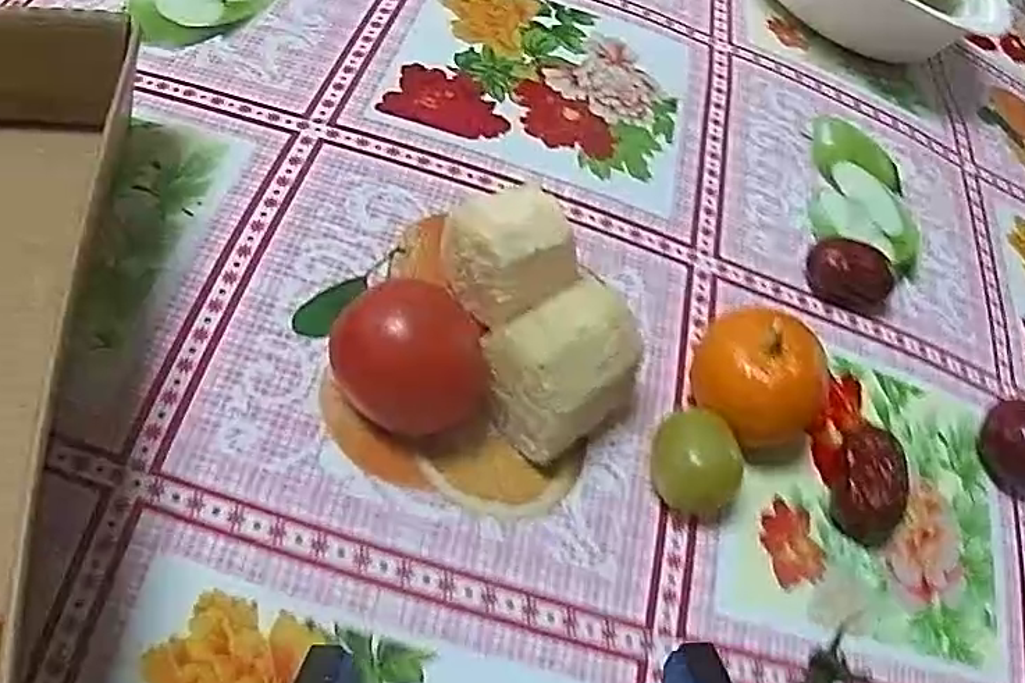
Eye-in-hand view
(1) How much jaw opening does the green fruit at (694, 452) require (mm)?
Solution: 22 mm
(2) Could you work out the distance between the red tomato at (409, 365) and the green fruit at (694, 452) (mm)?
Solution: 69 mm
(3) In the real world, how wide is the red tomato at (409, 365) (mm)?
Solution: 32 mm
